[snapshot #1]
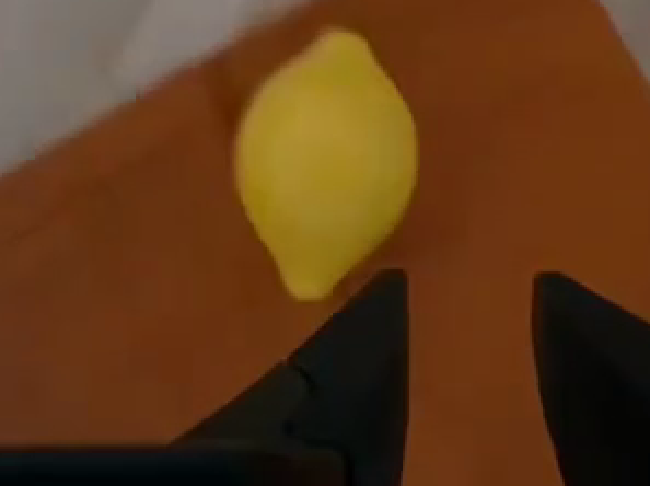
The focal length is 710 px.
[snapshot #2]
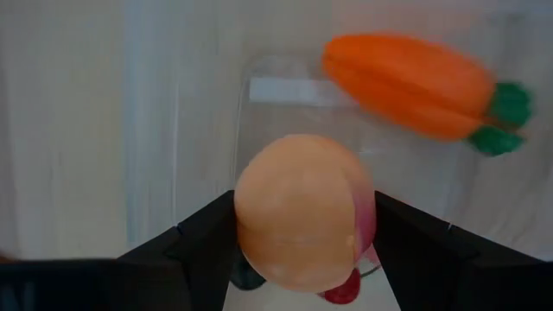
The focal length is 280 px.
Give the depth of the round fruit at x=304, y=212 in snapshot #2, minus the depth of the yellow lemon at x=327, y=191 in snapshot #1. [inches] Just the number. -3.0
